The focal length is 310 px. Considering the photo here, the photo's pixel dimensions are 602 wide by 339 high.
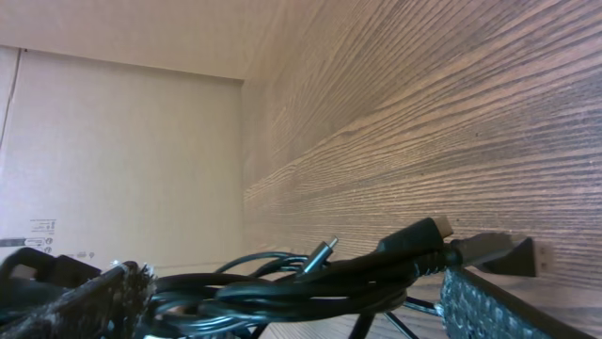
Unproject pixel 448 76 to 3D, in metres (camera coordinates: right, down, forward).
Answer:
(0.121, -0.074, 0.245)

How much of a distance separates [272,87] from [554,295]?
2.125 feet

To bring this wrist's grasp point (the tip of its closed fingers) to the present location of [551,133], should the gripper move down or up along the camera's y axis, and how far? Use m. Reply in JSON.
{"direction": "up", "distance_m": 0.055}

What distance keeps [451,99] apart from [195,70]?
2.940ft

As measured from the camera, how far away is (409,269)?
0.131 metres

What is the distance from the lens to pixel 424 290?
264mm

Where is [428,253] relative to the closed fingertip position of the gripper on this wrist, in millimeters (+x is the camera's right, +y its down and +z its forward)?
(58, 3, 40)

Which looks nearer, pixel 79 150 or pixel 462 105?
pixel 462 105

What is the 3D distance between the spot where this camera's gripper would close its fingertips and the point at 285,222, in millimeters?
521

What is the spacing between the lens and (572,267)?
165 mm

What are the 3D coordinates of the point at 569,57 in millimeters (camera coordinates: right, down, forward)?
(150, -61, 168)

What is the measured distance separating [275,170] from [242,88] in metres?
0.510

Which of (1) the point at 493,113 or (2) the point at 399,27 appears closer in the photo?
(1) the point at 493,113

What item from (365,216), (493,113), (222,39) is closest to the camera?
(493,113)

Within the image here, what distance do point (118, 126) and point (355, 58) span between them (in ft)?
2.793

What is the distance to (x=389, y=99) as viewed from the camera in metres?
0.314

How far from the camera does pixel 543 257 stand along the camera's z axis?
17.8cm

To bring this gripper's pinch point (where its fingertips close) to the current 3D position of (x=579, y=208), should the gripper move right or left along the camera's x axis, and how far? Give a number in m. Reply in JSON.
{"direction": "right", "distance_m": 0.151}

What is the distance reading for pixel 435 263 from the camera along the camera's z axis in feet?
0.439

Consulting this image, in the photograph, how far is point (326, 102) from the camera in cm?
45.1

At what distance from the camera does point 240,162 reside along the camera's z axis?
1.065 m

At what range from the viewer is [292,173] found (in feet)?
1.904

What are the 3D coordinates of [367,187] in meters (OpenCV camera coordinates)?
(0.079, 0.023, 0.350)

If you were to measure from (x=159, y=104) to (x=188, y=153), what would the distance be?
7.38 inches

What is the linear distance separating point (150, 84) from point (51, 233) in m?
0.526

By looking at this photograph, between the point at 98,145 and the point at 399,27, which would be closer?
the point at 399,27

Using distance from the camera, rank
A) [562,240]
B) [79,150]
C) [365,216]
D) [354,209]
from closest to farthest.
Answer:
1. [562,240]
2. [365,216]
3. [354,209]
4. [79,150]
